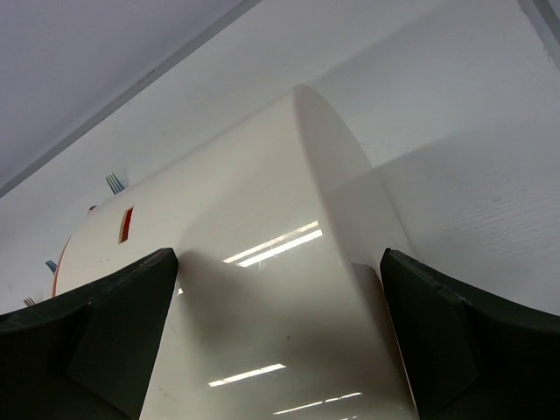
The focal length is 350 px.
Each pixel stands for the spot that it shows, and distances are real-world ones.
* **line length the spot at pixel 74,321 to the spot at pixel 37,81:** 0.56 metres
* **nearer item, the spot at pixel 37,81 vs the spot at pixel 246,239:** The spot at pixel 246,239
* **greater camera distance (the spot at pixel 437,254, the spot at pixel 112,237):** The spot at pixel 437,254
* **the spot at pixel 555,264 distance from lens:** 0.28 metres
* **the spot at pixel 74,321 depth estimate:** 0.08 metres
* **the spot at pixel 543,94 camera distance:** 0.30 metres
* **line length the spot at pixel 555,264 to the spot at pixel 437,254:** 0.09 metres
